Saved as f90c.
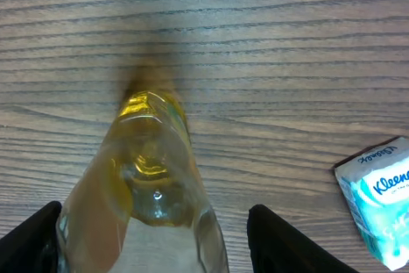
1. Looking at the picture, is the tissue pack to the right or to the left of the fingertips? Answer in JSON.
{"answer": "right"}
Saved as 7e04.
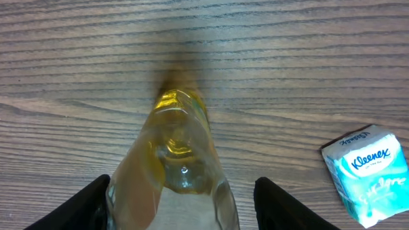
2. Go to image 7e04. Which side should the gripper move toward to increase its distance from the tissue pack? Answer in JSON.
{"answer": "left"}
